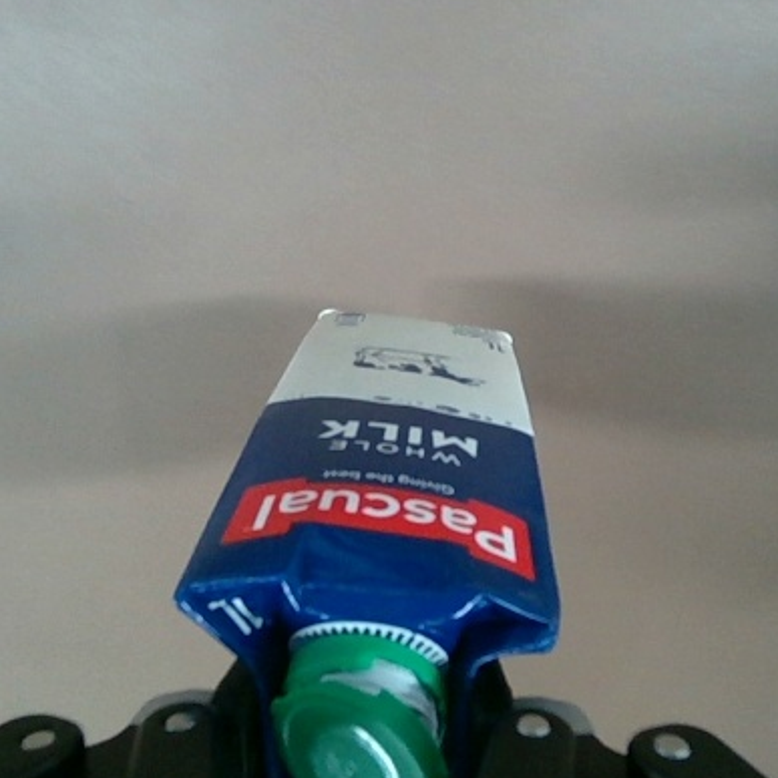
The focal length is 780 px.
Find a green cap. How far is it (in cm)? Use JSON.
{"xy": [360, 758], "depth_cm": 11.8}
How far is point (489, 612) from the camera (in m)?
0.125
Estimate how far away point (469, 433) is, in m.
0.168
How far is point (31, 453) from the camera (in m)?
0.475
